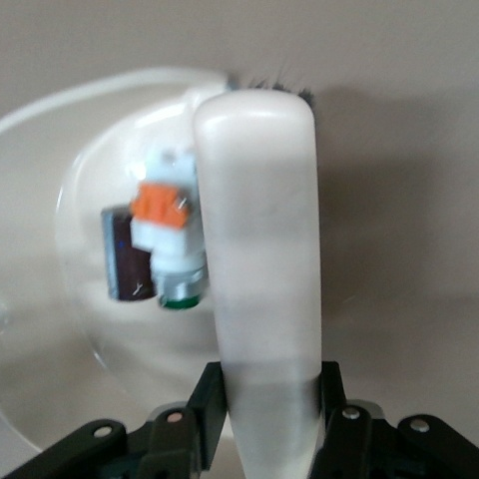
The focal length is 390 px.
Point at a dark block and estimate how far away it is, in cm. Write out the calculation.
Pixel: (126, 254)
Edge pixels: (121, 204), (132, 301)
Size in pixels = sqrt((132 - 121)^2 + (301 - 204)^2) = 98 px
True size: about 5.6 cm
Depth = focal length * true size / size in pixels = 390 * 5.6 / 98 = 22.3 cm
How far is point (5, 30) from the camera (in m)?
0.234
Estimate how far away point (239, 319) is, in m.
0.138
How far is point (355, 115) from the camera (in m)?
0.175
